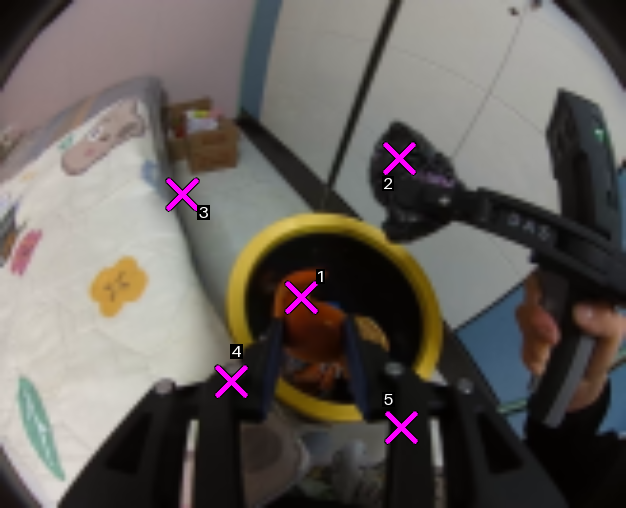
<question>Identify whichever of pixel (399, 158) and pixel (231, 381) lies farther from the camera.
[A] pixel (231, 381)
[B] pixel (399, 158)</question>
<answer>B</answer>
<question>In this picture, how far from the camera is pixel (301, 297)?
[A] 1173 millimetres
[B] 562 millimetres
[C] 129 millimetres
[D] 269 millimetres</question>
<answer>C</answer>
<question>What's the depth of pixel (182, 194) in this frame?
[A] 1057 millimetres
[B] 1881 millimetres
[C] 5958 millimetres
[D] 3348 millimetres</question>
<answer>A</answer>
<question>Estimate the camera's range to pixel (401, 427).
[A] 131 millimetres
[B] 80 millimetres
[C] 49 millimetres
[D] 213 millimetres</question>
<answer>C</answer>
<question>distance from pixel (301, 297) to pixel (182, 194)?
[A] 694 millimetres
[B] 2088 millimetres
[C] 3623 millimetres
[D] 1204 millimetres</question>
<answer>D</answer>
